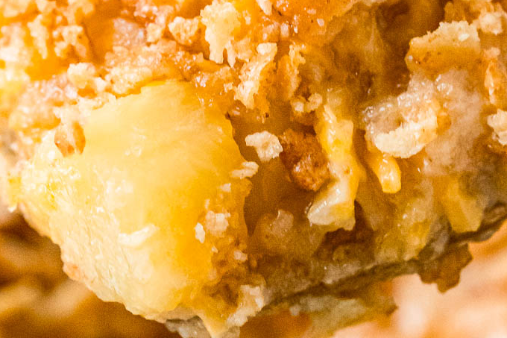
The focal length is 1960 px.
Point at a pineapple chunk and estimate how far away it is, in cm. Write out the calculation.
Location: (142, 199)
Edge pixels: (110, 102), (209, 330)
Apparent span = sqrt((209 - 110)^2 + (330 - 102)^2) = 249 px
Real span: about 2.2 cm
Depth = focal length * real span / apparent span = 1960 * 2.2 / 249 = 17.3 cm
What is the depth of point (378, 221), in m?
0.18
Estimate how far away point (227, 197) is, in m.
0.17
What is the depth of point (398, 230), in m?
0.18
